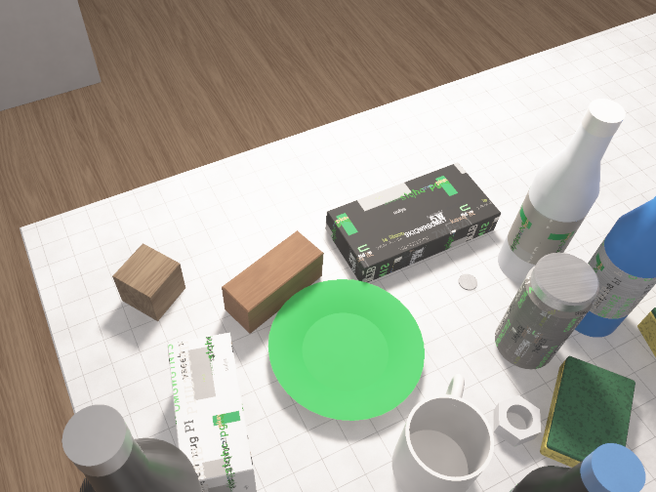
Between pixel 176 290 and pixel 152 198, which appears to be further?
pixel 152 198

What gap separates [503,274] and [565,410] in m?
0.17

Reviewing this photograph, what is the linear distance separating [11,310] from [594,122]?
4.889ft

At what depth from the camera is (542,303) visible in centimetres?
58.0

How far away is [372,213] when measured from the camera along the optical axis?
2.403 feet

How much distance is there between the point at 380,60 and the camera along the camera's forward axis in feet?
7.38

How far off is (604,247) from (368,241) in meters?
0.23

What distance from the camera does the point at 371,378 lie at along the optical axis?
0.65 metres

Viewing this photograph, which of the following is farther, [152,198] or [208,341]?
[152,198]

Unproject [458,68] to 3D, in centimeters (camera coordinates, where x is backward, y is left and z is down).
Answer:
(-224.1, -45.0, -61.3)

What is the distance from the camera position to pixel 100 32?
2.27 metres

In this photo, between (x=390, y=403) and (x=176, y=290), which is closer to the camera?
(x=390, y=403)

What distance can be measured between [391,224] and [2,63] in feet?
5.46

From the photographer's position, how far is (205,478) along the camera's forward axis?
1.661 feet

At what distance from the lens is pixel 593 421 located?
2.009 ft

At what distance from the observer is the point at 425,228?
2.374ft

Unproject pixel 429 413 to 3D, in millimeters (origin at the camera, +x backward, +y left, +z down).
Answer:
(-582, -91, 151)
